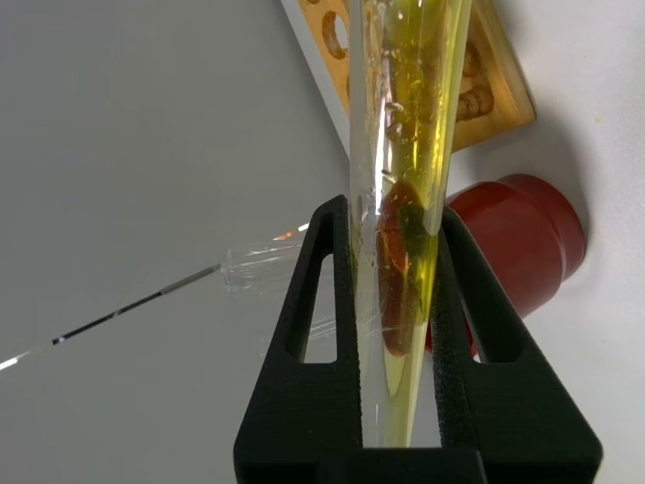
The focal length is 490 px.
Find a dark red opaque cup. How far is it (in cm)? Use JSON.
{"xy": [518, 215], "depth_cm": 24.8}
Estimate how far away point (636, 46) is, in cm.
20.2
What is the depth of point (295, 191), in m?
0.436
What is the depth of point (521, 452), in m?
0.065
